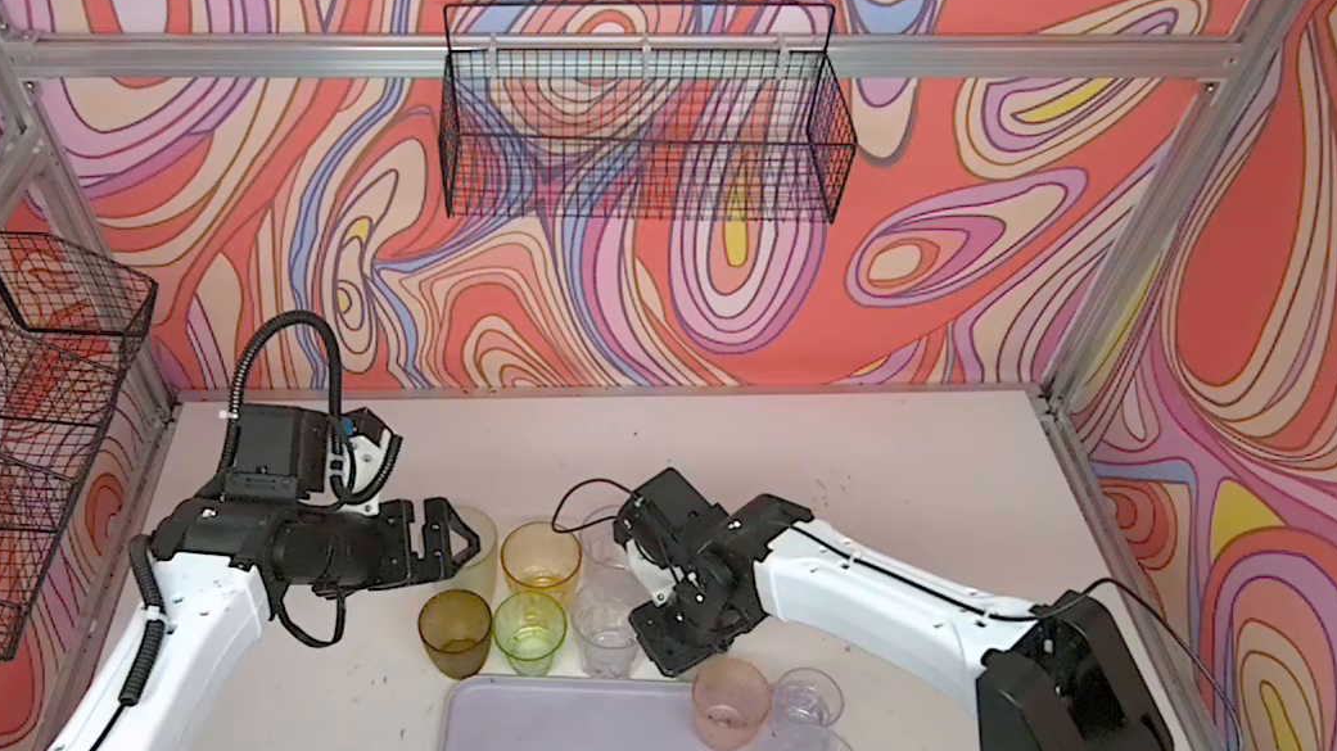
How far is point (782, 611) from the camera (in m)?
0.652
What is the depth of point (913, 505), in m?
1.121
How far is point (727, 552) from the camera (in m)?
0.662
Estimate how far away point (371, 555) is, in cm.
72.3
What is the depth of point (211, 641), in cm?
52.2
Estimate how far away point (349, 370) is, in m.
1.240
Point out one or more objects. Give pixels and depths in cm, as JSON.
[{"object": "olive textured cup", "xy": [456, 624], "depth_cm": 97.5}, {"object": "pale yellow textured cup", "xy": [479, 574], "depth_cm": 94.5}]
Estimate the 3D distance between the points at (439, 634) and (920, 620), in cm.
53.9
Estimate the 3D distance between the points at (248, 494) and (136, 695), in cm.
18.8
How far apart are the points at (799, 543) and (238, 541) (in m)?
0.358
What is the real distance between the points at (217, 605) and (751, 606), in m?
0.357
